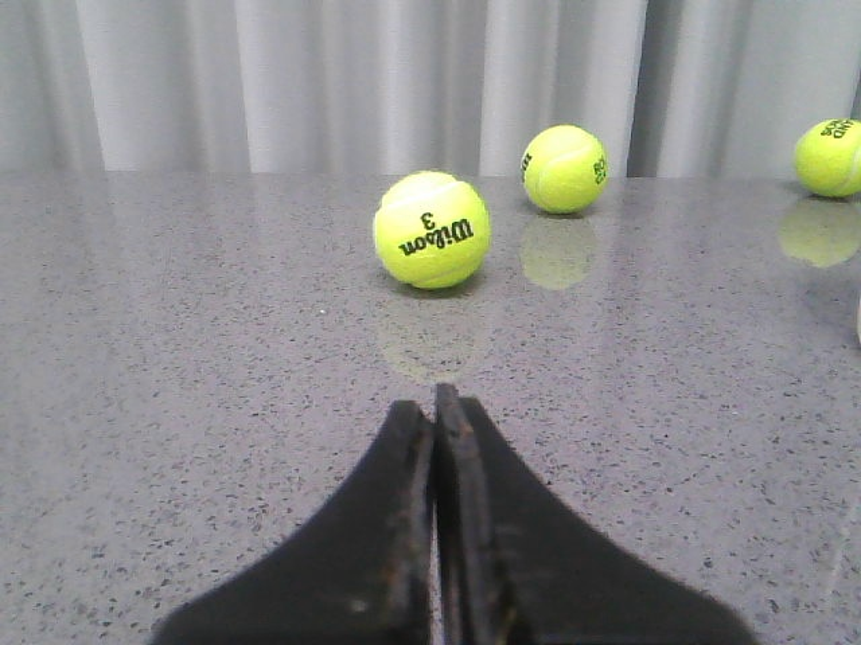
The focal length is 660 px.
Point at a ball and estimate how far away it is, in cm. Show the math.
Location: (563, 164)
Endpoints: (564, 125), (564, 212)
Size in the image = 212 - 125 = 87 px
Actual size ≈ 6.6 cm
Distance = focal length · actual size / size in the image = 660 · 6.6 / 87 = 50.1 cm
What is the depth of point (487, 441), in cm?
9.8
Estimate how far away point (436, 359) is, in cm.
31.7
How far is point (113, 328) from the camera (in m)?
0.349
